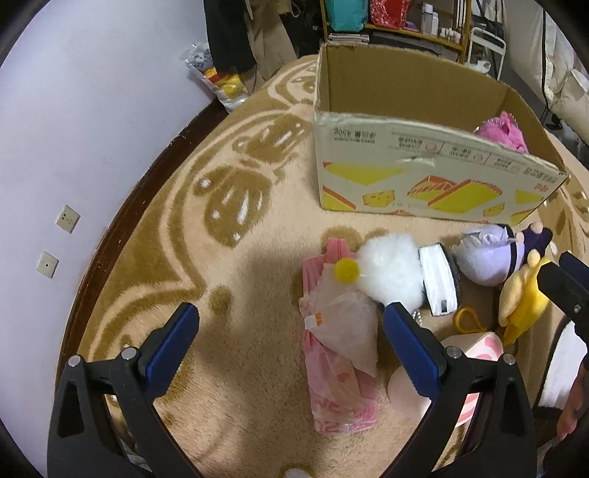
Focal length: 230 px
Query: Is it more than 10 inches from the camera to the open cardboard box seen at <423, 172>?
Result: no
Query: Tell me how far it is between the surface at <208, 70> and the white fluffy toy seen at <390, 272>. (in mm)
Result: 1124 millimeters
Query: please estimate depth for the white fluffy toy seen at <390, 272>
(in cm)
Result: 13.0 centimeters
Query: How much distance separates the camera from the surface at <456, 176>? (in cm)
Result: 13.2 centimeters
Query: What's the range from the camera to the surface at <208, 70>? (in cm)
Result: 78.1 centimeters
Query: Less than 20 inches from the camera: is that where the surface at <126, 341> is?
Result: yes
